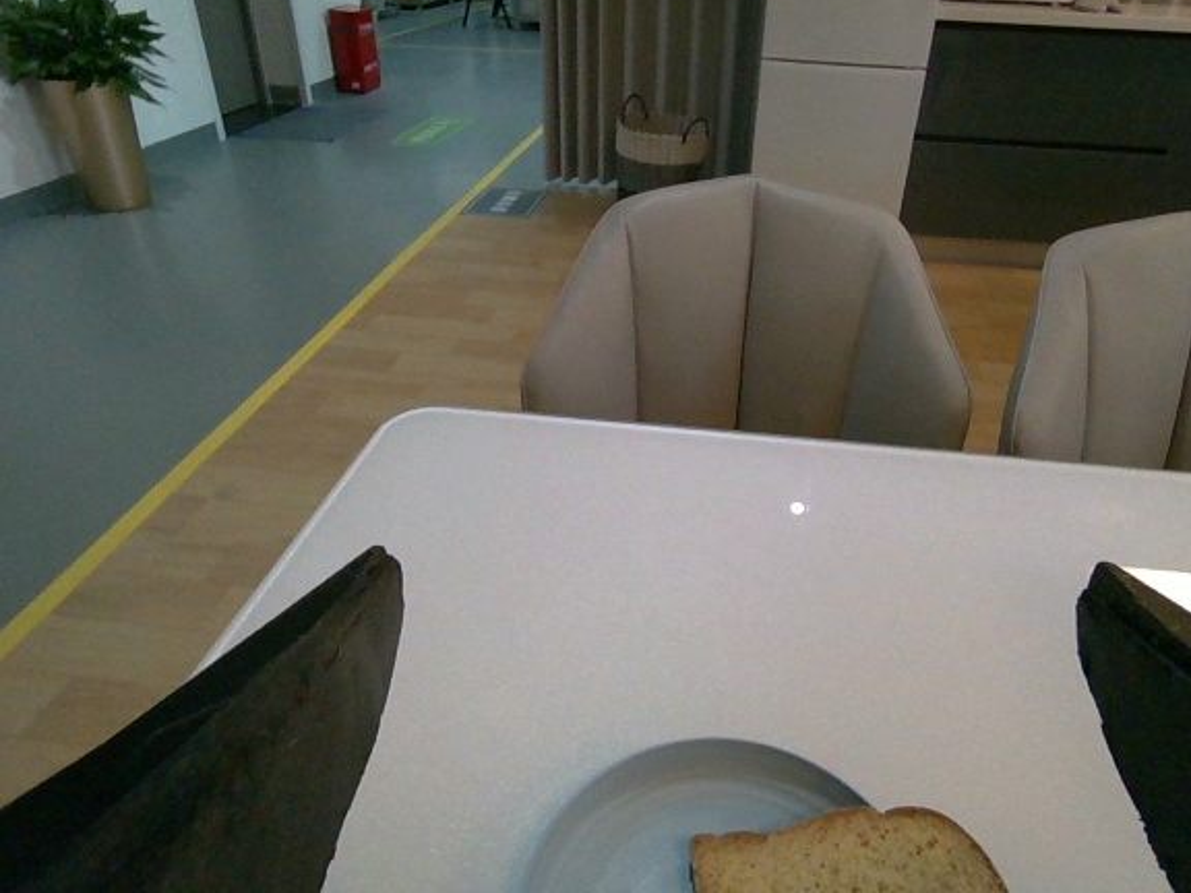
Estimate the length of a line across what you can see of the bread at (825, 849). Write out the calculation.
True size ≈ 14.0 cm
Edge pixels: (691, 849), (981, 849)
Apparent size = 981 − 691 = 290 px
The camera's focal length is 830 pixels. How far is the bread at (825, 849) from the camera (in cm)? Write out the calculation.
Depth = focal length × true size / apparent size = 830 × 14.0 / 290 = 40.1 cm
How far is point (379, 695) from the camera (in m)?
0.094
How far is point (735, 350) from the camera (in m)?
0.948
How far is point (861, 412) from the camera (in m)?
0.916
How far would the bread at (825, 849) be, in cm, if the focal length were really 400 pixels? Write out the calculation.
Depth = focal length × true size / apparent size = 400 × 14.0 / 290 = 19.3 cm
